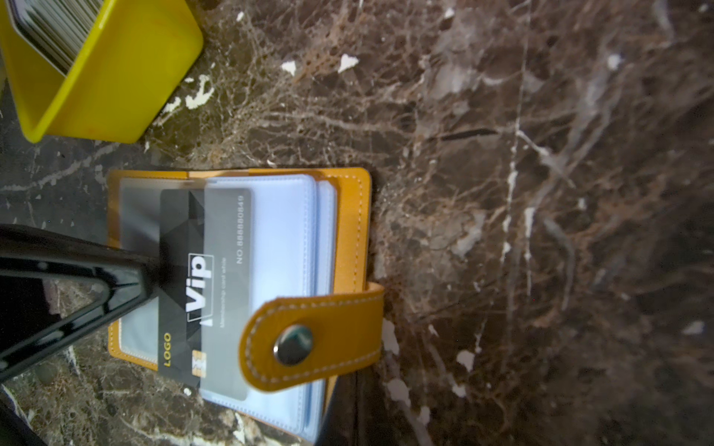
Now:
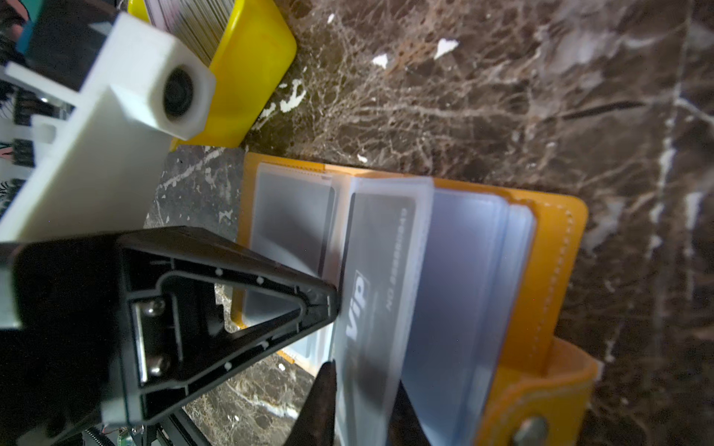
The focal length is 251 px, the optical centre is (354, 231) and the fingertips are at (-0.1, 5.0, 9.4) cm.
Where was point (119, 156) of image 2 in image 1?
out of view
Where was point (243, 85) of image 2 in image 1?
[138, 74]
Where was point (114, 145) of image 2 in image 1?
out of view
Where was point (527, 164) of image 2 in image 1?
[415, 178]
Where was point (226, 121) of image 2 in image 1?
[115, 113]
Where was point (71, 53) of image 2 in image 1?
out of view
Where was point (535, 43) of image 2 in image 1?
[420, 70]
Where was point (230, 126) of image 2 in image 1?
[121, 119]
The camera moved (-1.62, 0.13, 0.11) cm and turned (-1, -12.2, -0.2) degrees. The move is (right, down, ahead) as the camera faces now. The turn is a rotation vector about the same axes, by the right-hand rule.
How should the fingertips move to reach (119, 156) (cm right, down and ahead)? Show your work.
Match in image 1: out of view, so can't triangulate
Depth: about 9.9 cm
Right of the camera: about -9.3 cm
Down from the camera: about -2.8 cm
Offset = (right, down, depth) - fingertips = (-9.3, -2.8, 9.9) - (-0.1, 5.0, 9.4) = (-9.2, -7.8, 0.5) cm
Between the fingers? no
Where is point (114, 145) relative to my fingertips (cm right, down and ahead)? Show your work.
Match in image 1: out of view, so can't triangulate
Depth: about 9.5 cm
Right of the camera: about -9.1 cm
Down from the camera: about -3.1 cm
Offset = (right, down, depth) - fingertips = (-9.1, -3.1, 9.5) - (-0.1, 5.0, 9.4) = (-9.0, -8.1, 0.1) cm
Between the fingers? no
